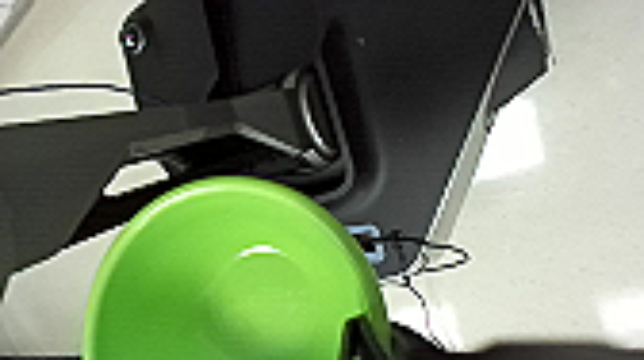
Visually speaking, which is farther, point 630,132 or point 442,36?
point 630,132

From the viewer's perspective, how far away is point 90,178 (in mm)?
217

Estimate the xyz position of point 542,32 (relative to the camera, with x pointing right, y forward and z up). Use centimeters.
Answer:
(24.7, 38.6, 16.5)

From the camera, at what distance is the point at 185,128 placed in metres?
0.284

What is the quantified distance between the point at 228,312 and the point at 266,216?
62 millimetres

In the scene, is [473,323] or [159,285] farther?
[473,323]

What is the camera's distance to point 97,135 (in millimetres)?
228

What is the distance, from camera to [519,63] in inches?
15.82

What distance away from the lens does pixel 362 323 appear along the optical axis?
13.1 cm

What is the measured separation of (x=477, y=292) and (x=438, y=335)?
15.4 centimetres

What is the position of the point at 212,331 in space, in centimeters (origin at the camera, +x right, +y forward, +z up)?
(-5.8, 18.4, -8.1)

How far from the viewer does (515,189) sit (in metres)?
0.677

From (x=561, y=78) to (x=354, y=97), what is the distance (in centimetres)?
41.6

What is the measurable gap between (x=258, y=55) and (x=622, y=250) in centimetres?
73.1

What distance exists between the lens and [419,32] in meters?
0.401

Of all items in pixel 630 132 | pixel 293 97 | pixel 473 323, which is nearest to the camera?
pixel 293 97

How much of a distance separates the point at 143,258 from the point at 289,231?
0.073 m

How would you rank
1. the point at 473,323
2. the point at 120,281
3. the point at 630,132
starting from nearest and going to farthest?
1. the point at 120,281
2. the point at 630,132
3. the point at 473,323

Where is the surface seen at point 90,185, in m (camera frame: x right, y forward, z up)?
(-0.144, 0.215, -0.004)

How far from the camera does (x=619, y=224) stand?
621 millimetres

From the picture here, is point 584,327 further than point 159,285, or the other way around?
point 584,327

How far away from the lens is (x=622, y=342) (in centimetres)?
66.7

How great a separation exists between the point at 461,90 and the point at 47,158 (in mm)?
379
